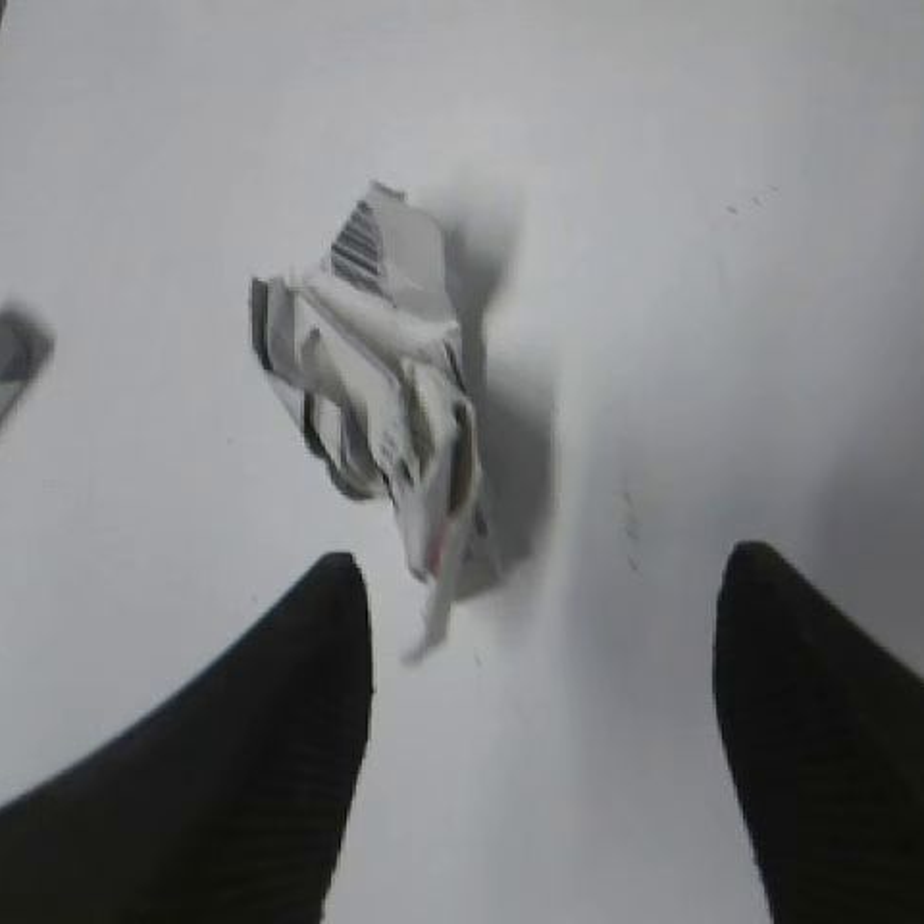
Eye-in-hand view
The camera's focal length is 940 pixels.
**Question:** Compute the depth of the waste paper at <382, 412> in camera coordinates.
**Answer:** The image puts the waste paper at <382, 412> at a depth of 17.5 cm.

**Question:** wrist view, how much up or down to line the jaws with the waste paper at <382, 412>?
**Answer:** From the hand camera's perspective, the waste paper at <382, 412> is offset from the gripper centerline by 0.3 cm up.

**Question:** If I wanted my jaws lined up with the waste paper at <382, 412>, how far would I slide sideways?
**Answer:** Compared with the fingertips, the waste paper at <382, 412> sits off to the side by 2.9 cm left.

